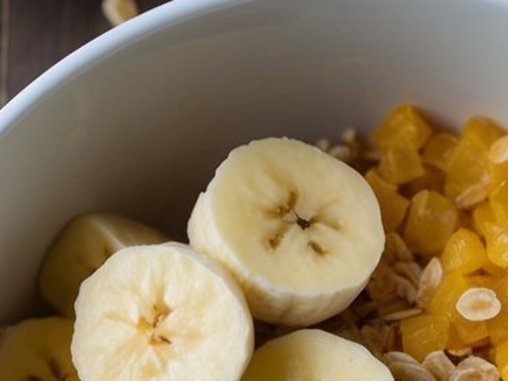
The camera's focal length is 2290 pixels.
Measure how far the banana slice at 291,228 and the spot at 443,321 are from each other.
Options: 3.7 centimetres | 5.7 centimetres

3.7 centimetres

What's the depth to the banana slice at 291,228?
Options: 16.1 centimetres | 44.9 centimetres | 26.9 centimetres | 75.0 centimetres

44.9 centimetres

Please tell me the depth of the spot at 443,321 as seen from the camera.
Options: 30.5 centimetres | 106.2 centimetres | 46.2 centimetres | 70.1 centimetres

46.2 centimetres

